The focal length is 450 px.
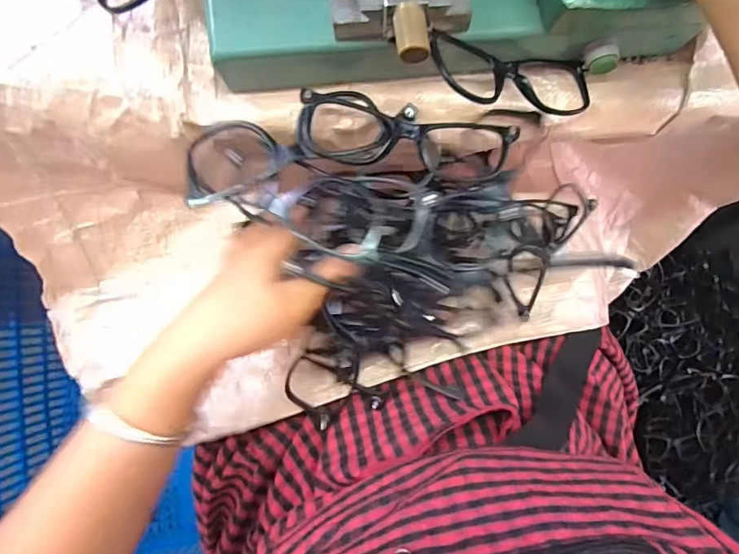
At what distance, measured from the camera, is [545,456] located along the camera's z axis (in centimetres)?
26.0

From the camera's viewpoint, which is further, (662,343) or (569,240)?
(662,343)

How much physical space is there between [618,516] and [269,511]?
0.244m

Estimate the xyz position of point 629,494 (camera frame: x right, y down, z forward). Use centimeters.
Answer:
(12.9, 10.6, 21.6)

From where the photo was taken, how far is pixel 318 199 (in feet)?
1.015

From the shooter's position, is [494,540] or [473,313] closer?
[494,540]

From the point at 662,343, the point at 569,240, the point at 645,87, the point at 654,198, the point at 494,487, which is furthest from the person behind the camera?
the point at 662,343

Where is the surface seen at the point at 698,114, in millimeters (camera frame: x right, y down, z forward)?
(255, -126, 313)

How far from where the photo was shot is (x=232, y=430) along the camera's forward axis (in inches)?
14.07

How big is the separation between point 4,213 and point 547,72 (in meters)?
0.435

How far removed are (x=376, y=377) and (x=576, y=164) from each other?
35.4cm

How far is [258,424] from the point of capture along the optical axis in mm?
361

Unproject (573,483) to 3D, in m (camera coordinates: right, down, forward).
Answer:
(0.105, 0.105, 0.227)

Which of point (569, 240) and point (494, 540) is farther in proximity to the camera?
point (569, 240)

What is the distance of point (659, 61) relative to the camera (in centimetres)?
32.4

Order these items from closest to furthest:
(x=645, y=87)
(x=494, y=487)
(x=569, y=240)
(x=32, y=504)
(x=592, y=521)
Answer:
(x=592, y=521), (x=494, y=487), (x=32, y=504), (x=645, y=87), (x=569, y=240)

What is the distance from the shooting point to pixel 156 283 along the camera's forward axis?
1.478ft

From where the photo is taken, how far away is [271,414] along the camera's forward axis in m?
0.364

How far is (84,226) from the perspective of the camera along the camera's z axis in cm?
42.2

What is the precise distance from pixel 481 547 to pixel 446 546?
0.015 m

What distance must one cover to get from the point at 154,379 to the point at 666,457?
886mm

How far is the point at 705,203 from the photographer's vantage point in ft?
1.693

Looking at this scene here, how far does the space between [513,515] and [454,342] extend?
0.542 ft
